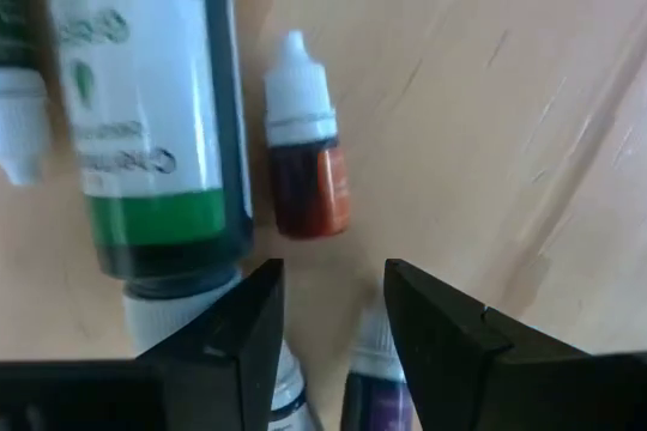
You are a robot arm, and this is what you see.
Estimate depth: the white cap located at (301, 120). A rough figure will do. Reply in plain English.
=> Roughly 0.09 m from the viewpoint.
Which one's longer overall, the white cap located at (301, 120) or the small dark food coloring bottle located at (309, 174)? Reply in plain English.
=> I'd go with the small dark food coloring bottle.
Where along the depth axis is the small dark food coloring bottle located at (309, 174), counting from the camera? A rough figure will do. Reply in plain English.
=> 0.09 m from the camera.
